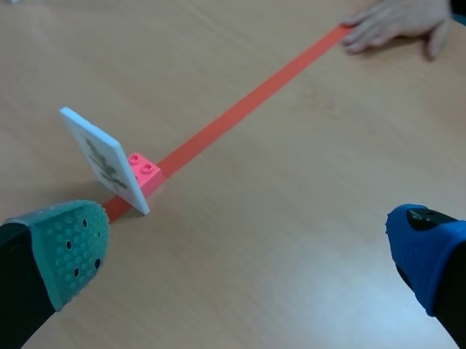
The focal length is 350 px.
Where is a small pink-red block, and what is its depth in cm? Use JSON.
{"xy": [148, 175], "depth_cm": 30.9}
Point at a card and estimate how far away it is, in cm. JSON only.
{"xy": [103, 153], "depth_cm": 25.8}
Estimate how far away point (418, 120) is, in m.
0.398
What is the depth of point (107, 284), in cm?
27.7
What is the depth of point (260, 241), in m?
0.308
